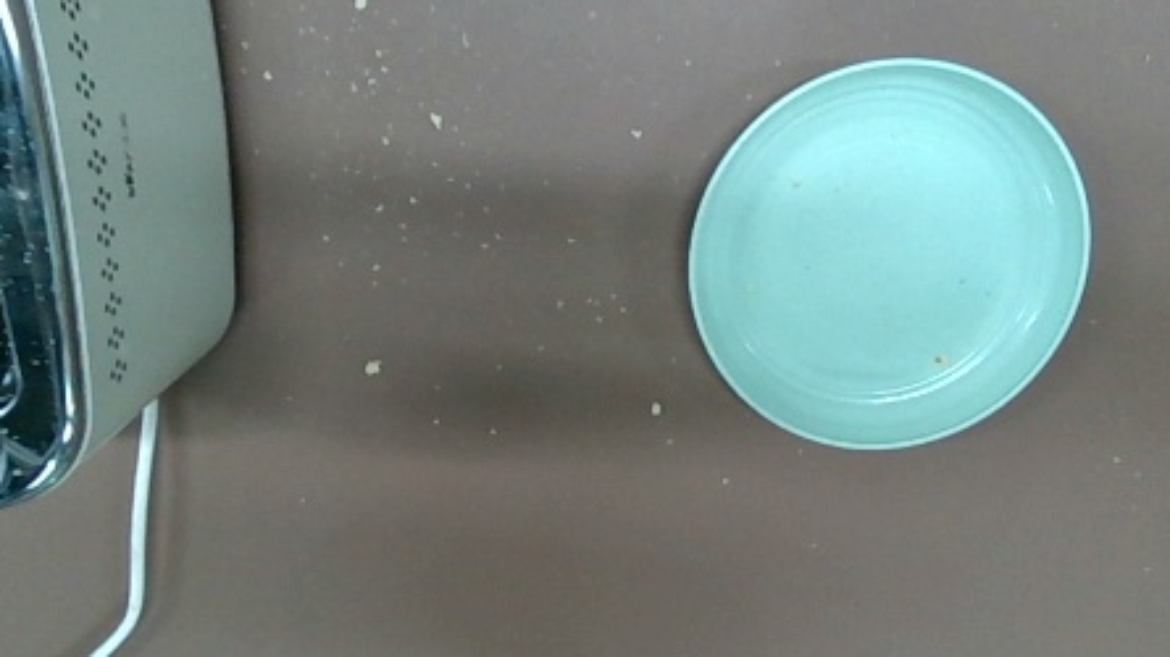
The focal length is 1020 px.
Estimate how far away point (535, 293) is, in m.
0.53
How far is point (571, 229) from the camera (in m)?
0.52
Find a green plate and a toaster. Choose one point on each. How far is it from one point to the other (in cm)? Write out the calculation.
Green plate: at (889, 250), depth ≈ 52.0 cm
Toaster: at (1, 206), depth ≈ 32.6 cm
Offset across the image ≈ 33.7 cm
Depth offset = 52.0 − 32.6 = 19.4 cm
Distance = √(offset across the image² + depth offset²) = √(33.7² + 19.4²) = 38.9 cm
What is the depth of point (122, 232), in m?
0.38
